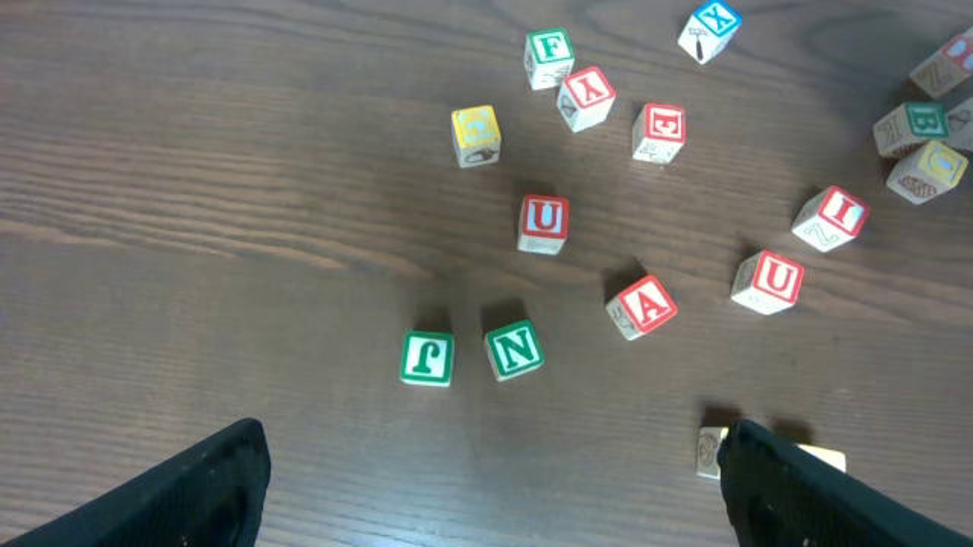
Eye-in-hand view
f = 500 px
**Tapping the red-faced cube near (640, 309) on its right edge sends it which way, toward the centre or away from the centre of the image?**
Toward the centre.

**If the green-lettered cube near (427, 350) should be pushed toward the red-faced cube near (640, 309), do the fingers go on its right or left side in the camera image?**
Left.

